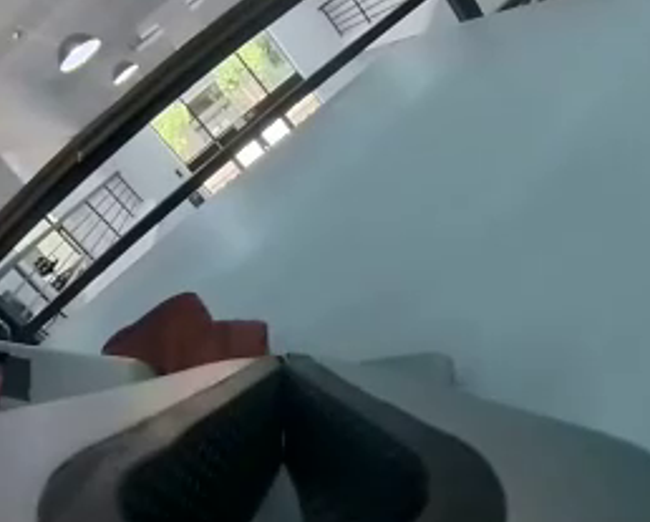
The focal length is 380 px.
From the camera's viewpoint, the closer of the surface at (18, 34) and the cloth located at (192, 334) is the cloth located at (192, 334).
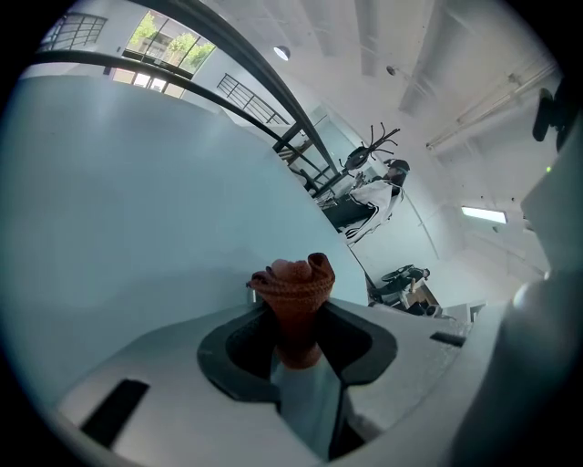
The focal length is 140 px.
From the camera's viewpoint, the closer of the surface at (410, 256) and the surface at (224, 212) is the surface at (224, 212).
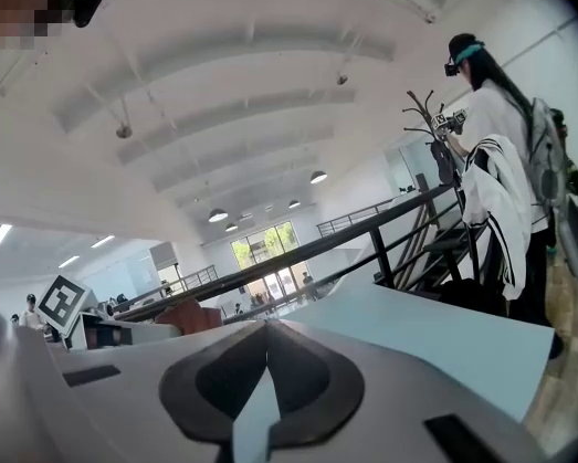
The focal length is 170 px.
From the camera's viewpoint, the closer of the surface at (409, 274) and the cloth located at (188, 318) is the cloth located at (188, 318).
